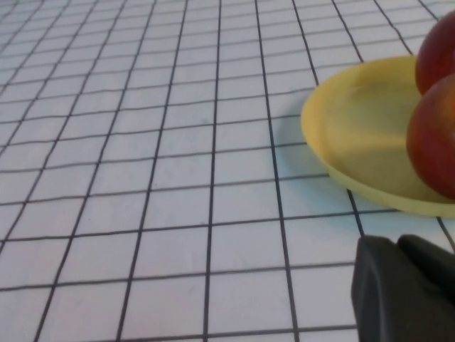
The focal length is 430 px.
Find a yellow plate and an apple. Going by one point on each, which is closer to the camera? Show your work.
Yellow plate: pixel (356, 115), depth ≈ 35.8 cm
Apple: pixel (430, 144), depth ≈ 25.6 cm
Comparison: 25.6 < 35.8
Closer: apple
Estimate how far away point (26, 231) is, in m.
0.323
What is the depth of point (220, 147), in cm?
36.1
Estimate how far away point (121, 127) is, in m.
0.408
